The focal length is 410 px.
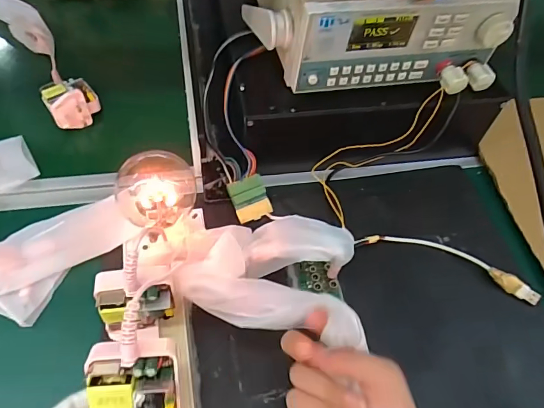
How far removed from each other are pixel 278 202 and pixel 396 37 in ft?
0.693

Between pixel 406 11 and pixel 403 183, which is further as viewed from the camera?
pixel 403 183

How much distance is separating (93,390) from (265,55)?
369 millimetres

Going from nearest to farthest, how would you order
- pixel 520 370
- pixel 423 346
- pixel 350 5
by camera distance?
1. pixel 350 5
2. pixel 520 370
3. pixel 423 346

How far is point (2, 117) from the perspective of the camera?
38.67 inches

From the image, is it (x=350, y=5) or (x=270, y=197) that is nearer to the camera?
(x=350, y=5)

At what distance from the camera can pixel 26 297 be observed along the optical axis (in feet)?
1.263

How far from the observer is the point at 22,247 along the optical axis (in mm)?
397

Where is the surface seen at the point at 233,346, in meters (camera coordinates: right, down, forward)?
(-0.037, 0.135, 0.383)

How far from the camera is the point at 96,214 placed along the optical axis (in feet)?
1.427

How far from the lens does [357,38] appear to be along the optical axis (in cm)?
38.5

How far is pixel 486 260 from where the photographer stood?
46.8cm

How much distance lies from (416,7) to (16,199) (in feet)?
1.549

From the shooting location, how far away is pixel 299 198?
0.476 metres

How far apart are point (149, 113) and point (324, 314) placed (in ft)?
2.070

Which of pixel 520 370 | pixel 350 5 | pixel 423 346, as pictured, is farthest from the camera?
pixel 423 346

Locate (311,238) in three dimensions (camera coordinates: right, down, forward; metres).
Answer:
(0.036, 0.032, 0.379)

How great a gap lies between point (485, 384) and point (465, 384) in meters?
0.020

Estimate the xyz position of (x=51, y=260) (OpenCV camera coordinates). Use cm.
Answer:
(-22.5, 5.8, 40.3)

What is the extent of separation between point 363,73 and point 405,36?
0.163 ft

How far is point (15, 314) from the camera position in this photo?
37.0cm

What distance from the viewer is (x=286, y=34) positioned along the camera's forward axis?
396 mm

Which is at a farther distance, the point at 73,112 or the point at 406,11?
the point at 73,112
